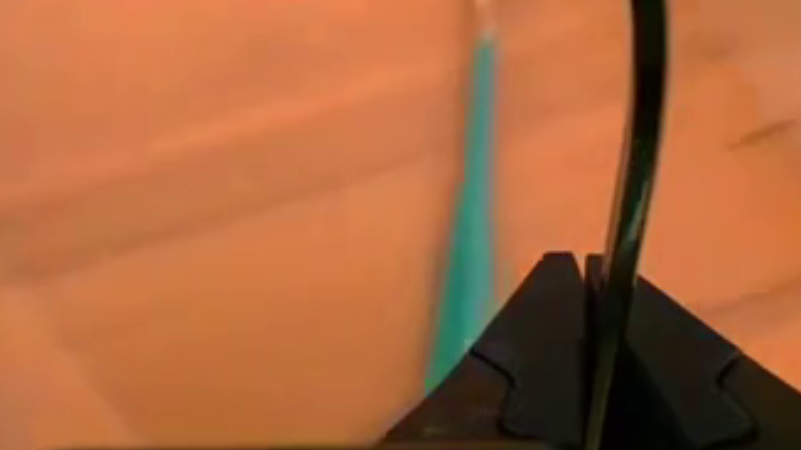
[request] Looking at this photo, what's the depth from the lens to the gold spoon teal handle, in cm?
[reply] 18
